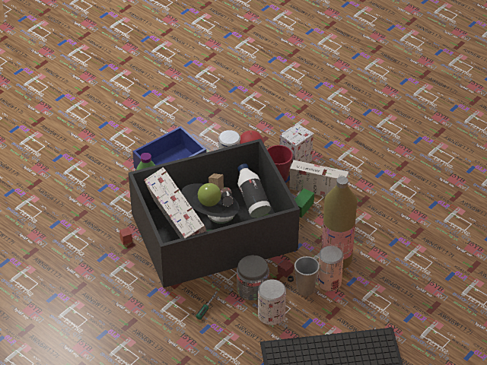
Are the camera and the keyboard seen at (335,349) separated by more than 30 feet?
A. Yes B. No
B. No
How big is the depth gap between the surface at (38,1) and the block seen at (217,180)?
A. 4.2 feet B. 2.7 feet C. 6.6 feet
B. 2.7 feet
Say the depth of the cup seen at (306,274).
A. 21.9 feet B. 3.3 feet C. 11.7 feet D. 6.2 feet
C. 11.7 feet
Compute the depth of the can seen at (330,268) in camera coordinates.
A. 7.9 feet B. 11.7 feet
B. 11.7 feet
distance from camera to the surface at (388,163)?
A. 13.1 feet B. 31.7 feet C. 8.4 feet D. 20.4 feet
A. 13.1 feet
Kindly provide the distance between the can seen at (330,268) and the keyboard seen at (335,349).
A. 1.5 feet B. 0.7 feet C. 0.4 feet
B. 0.7 feet
